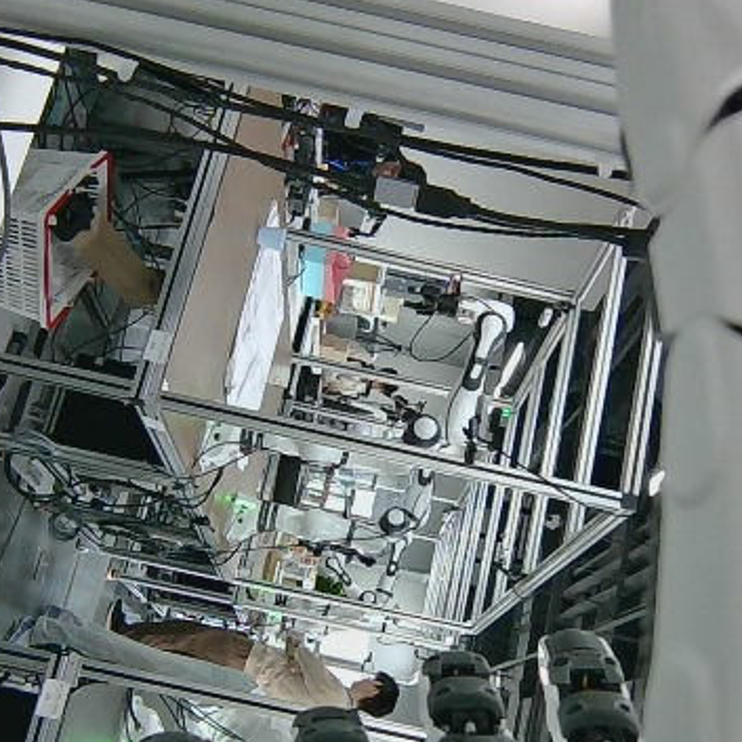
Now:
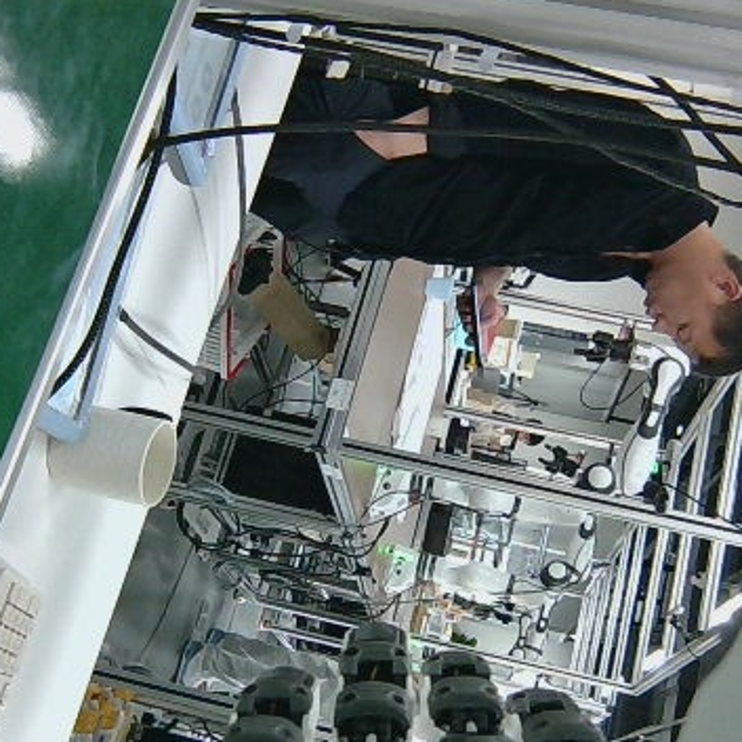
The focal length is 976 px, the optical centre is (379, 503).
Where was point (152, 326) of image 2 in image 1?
out of view
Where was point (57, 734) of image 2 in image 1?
out of view
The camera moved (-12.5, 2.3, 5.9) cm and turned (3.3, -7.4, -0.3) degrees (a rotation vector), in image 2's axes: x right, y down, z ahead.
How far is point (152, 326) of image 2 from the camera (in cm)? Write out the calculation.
Match in image 1: out of view, so can't triangulate
Depth by eye ≈ 107.8 cm
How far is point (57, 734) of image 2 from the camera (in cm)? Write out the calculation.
Match in image 1: out of view, so can't triangulate
Depth by eye ≈ 107.0 cm
